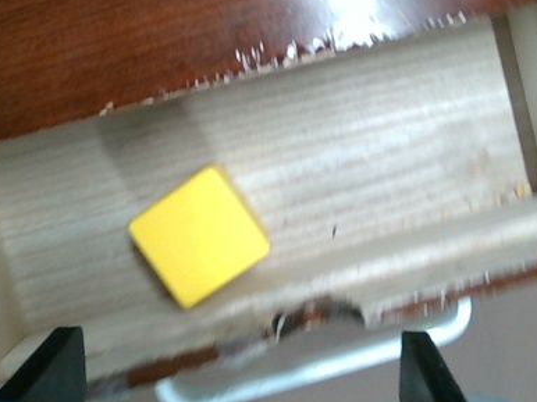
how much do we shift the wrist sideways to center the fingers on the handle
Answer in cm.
left by 2.2 cm

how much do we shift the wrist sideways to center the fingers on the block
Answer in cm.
left by 2.6 cm

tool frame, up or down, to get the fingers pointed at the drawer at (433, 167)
up

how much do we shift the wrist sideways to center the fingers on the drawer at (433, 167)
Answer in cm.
right by 9.7 cm

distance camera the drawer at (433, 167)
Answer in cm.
30.3 cm

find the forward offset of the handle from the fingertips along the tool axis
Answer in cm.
9.9 cm

